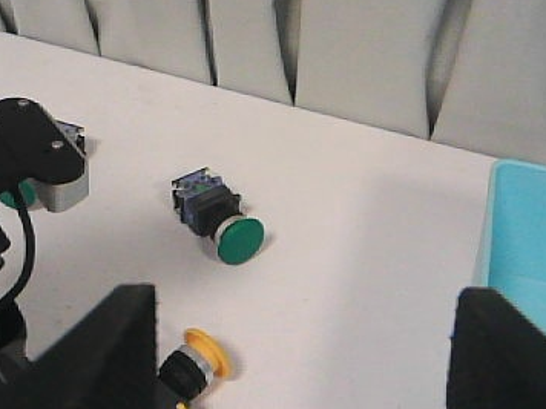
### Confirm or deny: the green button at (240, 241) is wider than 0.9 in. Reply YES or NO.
YES.

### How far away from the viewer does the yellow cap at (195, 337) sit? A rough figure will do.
18 in.

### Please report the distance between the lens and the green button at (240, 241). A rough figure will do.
21 in.

